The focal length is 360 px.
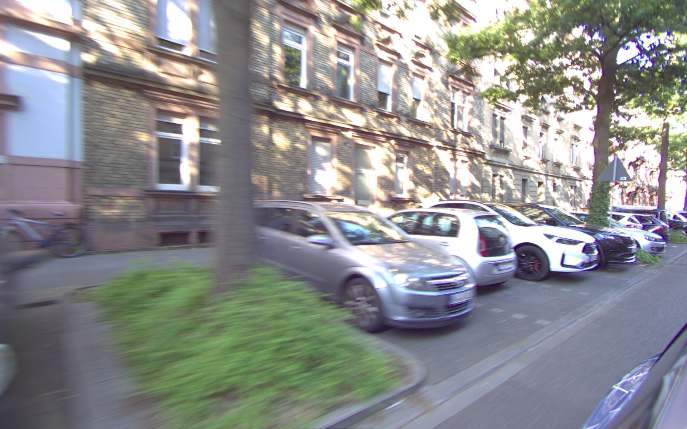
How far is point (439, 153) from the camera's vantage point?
17194 millimetres

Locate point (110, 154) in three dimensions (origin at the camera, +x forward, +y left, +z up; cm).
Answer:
(839, 541, 128)

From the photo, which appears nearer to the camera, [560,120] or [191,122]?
[191,122]

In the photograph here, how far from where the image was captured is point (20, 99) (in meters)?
7.31

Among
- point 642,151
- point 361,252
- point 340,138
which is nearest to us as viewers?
point 361,252

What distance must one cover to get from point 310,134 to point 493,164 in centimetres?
1294

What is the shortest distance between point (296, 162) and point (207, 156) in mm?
4853

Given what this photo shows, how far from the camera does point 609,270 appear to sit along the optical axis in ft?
29.5

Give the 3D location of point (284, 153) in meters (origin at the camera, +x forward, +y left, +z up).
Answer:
(11.65, 1.80, 1.81)

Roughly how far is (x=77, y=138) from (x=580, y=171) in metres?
35.8

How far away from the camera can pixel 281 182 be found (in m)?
11.6

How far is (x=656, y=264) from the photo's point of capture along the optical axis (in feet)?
32.6

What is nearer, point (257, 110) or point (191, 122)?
point (257, 110)

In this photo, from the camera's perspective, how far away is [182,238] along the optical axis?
377 inches

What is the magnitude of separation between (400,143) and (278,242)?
11.0 meters

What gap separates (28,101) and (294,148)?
264 inches

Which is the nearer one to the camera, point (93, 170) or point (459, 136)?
point (93, 170)

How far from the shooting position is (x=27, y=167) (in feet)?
24.4

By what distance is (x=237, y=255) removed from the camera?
657 cm

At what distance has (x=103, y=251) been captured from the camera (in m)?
8.21

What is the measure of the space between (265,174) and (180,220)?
2.85 m

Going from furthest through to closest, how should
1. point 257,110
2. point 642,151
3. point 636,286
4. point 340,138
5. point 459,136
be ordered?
point 642,151 > point 459,136 > point 340,138 > point 636,286 > point 257,110

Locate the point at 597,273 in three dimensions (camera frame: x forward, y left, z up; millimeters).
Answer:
(8338, -6075, -1433)
